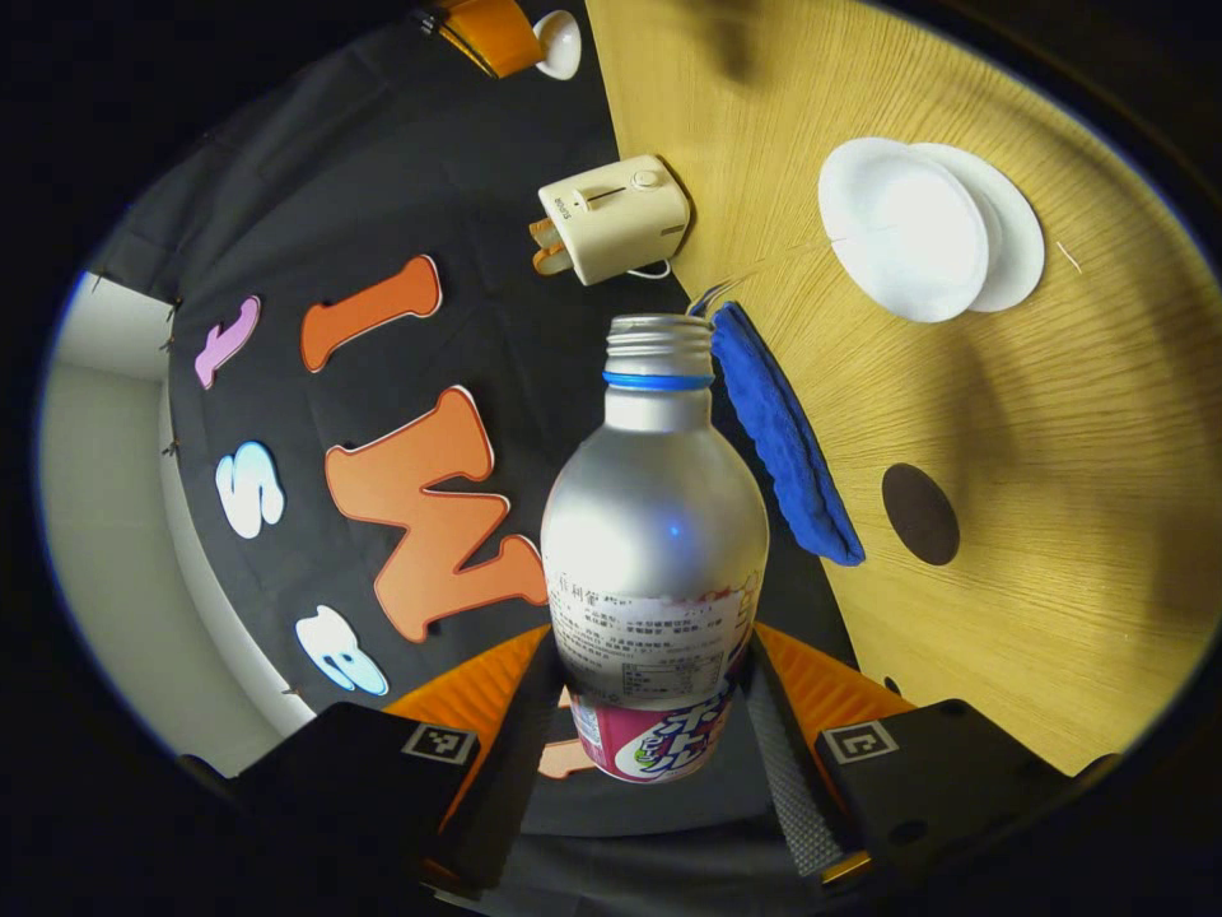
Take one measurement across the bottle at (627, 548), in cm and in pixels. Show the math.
Physical size ≈ 5.7 cm
Endpoints: (541, 548), (766, 548)
Size in pixels = 766 - 541 = 225 px
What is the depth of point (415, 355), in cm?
54.1
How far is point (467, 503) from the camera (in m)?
0.527
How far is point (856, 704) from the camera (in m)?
0.079
